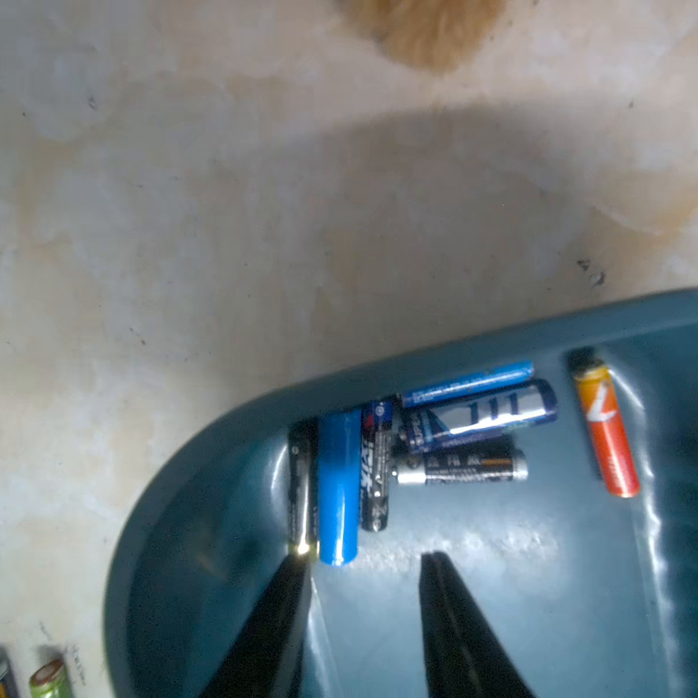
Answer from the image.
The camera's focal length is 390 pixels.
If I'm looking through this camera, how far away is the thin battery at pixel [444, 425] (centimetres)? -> ~11.9 cm
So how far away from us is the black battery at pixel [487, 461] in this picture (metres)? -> ~0.125 m
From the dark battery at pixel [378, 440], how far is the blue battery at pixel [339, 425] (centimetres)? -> ~1.3 cm
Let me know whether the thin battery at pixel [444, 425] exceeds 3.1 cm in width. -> No
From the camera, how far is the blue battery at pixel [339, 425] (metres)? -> ~0.121 m
